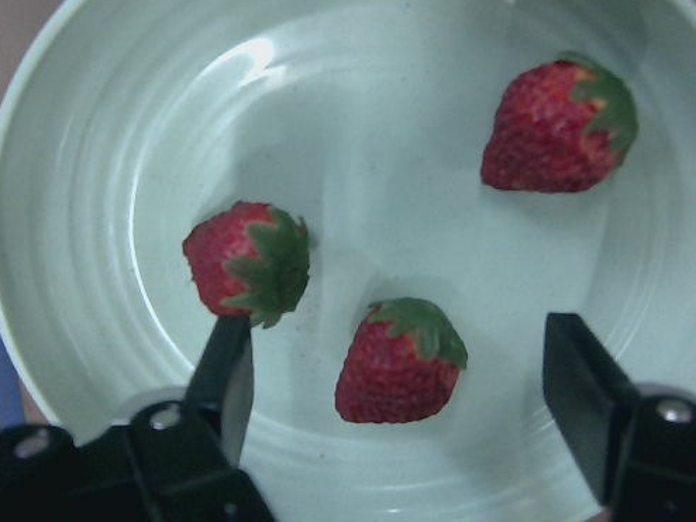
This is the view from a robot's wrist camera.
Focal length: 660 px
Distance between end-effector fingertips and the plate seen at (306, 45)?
about 3.0 in
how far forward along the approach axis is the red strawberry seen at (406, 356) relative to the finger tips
about 0.5 in
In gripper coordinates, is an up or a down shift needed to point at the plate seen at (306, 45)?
up
